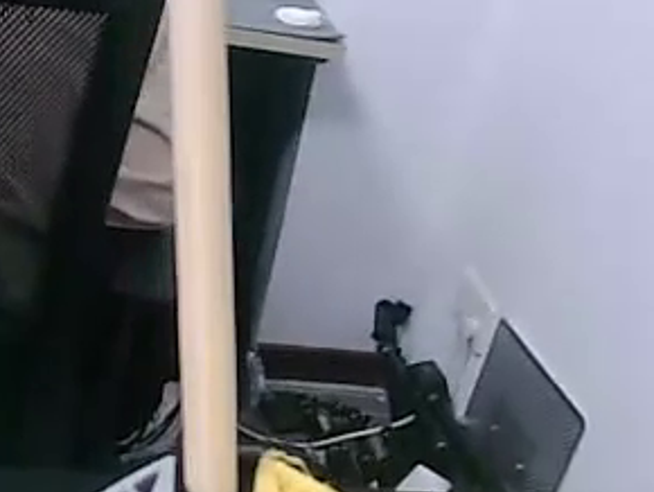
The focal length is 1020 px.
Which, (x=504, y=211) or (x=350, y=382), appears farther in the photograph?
(x=350, y=382)

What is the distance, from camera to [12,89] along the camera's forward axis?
64.9 cm

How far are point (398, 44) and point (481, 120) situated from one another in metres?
0.20

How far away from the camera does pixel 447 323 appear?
1780 mm

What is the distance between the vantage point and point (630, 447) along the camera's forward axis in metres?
1.22

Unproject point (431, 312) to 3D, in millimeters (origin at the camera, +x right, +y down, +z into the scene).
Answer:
(190, 121, 1847)

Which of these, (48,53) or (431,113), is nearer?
(48,53)

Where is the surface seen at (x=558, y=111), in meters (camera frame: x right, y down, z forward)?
(0.323, -0.186, 1.457)

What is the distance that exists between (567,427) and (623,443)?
12.9 centimetres

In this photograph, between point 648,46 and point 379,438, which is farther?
point 379,438

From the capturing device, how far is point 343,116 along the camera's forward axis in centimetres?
182.3

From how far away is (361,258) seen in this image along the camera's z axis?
189.8 centimetres

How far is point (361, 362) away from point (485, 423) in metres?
0.42

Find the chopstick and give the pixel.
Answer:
(197, 109)

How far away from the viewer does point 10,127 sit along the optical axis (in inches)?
26.18

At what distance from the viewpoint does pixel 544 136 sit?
4.878 ft

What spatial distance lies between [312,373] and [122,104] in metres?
1.35

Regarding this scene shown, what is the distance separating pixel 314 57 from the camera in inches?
65.63
